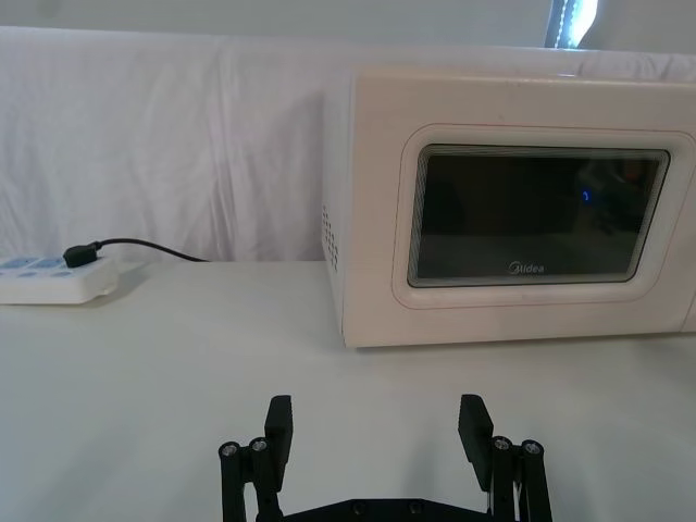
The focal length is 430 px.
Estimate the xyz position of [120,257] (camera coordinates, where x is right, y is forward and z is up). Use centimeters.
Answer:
(-34.6, 64.0, 0.6)

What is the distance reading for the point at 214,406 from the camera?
0.34m

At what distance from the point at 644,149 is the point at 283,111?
1.465 feet

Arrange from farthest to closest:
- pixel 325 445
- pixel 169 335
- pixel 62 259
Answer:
1. pixel 62 259
2. pixel 169 335
3. pixel 325 445

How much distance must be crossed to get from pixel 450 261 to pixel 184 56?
1.517ft

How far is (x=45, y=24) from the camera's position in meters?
0.70

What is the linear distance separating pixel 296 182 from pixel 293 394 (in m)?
0.38

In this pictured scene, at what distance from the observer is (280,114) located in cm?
61.8

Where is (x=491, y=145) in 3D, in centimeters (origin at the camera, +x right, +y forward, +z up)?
(10.9, 33.9, 9.1)

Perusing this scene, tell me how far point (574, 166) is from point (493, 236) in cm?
8.8

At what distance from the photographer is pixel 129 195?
24.90 inches

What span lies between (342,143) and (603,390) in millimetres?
310

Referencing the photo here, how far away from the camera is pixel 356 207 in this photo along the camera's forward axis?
0.34 m

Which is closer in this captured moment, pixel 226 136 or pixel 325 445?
pixel 325 445

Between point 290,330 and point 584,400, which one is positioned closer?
point 584,400

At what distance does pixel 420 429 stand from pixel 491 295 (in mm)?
140

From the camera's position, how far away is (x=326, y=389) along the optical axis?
36.4 cm

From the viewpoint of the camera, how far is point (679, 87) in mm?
338

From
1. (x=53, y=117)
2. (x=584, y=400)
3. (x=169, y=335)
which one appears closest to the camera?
(x=584, y=400)

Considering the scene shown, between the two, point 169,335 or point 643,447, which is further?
point 169,335

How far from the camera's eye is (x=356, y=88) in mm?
304

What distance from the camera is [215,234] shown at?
671 mm

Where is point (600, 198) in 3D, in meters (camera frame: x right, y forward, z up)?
(0.219, 0.377, 0.055)
